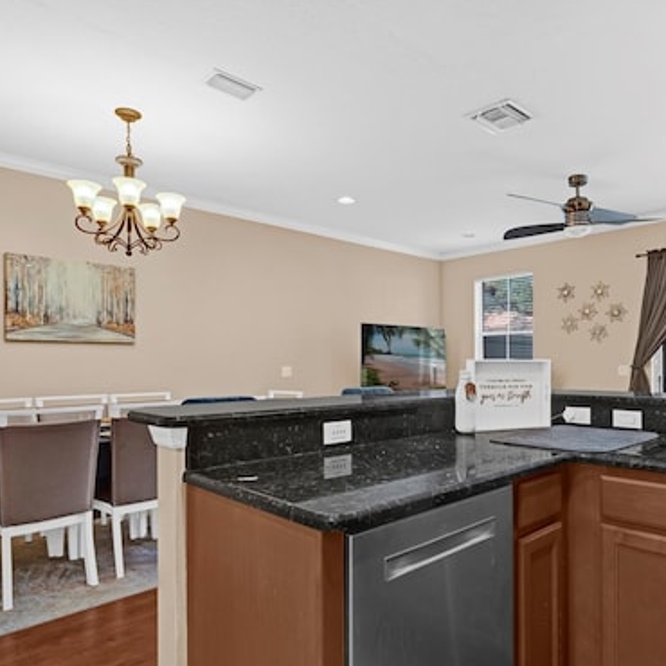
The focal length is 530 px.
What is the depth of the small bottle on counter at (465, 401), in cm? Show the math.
Opposite edges: (466, 368), (465, 434)
Actual size: about 27.2 cm
Size in the image = sqrt((466 - 465)^2 + (434 - 368)^2) = 66 px
Distance = focal length * actual size / size in the image = 530 * 27.2 / 66 = 218.4 cm
